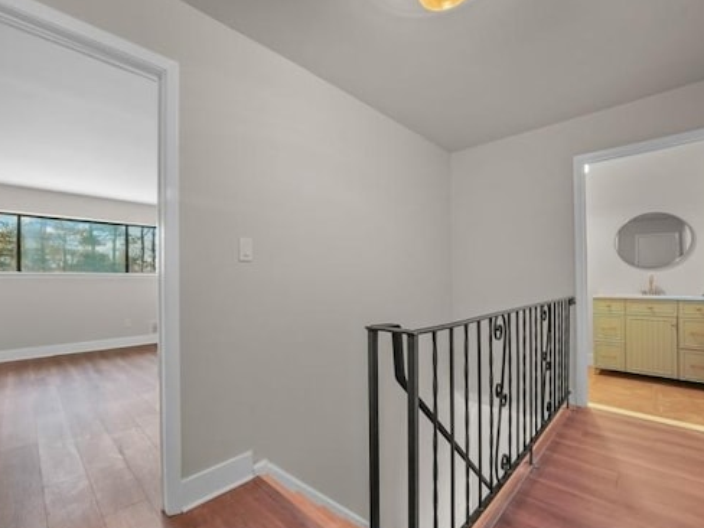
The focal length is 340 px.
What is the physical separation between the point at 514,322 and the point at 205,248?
283 centimetres

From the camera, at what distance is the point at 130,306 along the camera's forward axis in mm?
5051

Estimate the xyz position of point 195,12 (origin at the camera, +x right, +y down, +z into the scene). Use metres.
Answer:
(-0.74, -1.16, 1.54)

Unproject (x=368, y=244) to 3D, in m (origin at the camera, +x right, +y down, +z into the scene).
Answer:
(0.10, -0.14, 2.51)

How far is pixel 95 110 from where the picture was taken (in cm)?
238

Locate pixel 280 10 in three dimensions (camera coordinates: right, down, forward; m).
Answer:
(-0.35, -1.18, 1.61)

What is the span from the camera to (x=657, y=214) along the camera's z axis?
4157mm

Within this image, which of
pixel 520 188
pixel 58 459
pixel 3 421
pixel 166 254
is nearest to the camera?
pixel 166 254

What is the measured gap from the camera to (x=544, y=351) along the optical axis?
2445mm

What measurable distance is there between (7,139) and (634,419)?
18.4 feet

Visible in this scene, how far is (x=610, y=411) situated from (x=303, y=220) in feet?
9.08

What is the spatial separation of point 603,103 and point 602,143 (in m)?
0.29

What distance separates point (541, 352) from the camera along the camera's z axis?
98.1 inches

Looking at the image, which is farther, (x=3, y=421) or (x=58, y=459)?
(x=3, y=421)

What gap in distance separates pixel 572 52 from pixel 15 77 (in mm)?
3320

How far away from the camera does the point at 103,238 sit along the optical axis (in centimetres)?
494

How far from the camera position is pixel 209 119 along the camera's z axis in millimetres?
1553

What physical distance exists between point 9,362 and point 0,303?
77cm

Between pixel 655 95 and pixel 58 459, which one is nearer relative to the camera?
pixel 58 459

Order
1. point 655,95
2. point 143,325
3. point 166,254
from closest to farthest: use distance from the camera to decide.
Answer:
point 166,254, point 655,95, point 143,325

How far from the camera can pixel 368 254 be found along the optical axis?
8.20ft

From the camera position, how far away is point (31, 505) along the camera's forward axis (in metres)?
1.28
